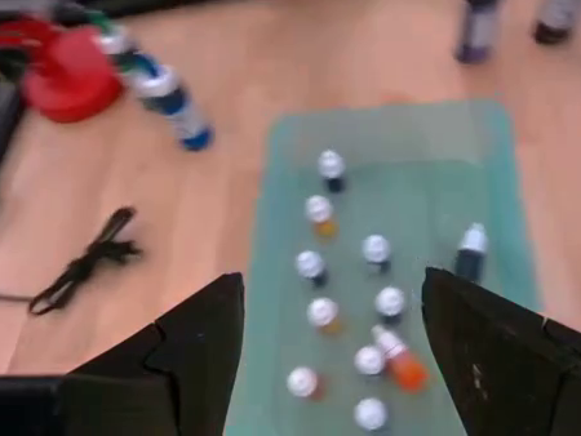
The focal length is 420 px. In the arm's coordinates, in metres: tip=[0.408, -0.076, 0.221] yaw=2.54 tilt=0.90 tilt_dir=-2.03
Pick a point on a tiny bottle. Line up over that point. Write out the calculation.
Tiny bottle: at (409, 373)
Where the gripper would land: (365, 395)
Offset right in the image ≈ 0.033 m
Offset up in the image ≈ 0.012 m
Image right, in the arm's axes = (cos(yaw), sin(yaw)) = (cos(2.54), sin(2.54)) = (-0.824, 0.566)
Image up, in the arm's axes = (-sin(yaw), cos(yaw)) = (-0.566, -0.824)
Move = offset right × image right + offset up × image up = 0.033 × (-0.824, 0.566) + 0.012 × (-0.566, -0.824) = (-0.034, 0.009) m
Goal = tip + move = (0.408, -0.076) + (-0.034, 0.009) = (0.374, -0.067) m
Distance to move = √((-0.034)² + 0.009²) = 0.035 m
Already lined up (within 0.02 m)? 0.035 ≥ 0.02, so no
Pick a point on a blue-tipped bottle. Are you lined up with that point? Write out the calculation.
Blue-tipped bottle: at (475, 41)
Where the gripper would land: (365, 395)
Offset right in the image ≈ 0.139 m
Offset up in the image ≈ 0.313 m
Image right, in the arm's axes = (cos(yaw), sin(yaw)) = (cos(2.54), sin(2.54)) = (-0.824, 0.566)
Image up, in the arm's axes = (-sin(yaw), cos(yaw)) = (-0.566, -0.824)
Move = offset right × image right + offset up × image up = 0.139 × (-0.824, 0.566) + 0.313 × (-0.566, -0.824) = (-0.292, -0.179) m
Goal = tip + move = (0.408, -0.076) + (-0.292, -0.179) = (0.116, -0.255) m
Distance to move = √((-0.292)² + (-0.179)²) = 0.342 m
Lined up (within 0.02 m)? 0.342 ≥ 0.02, so no
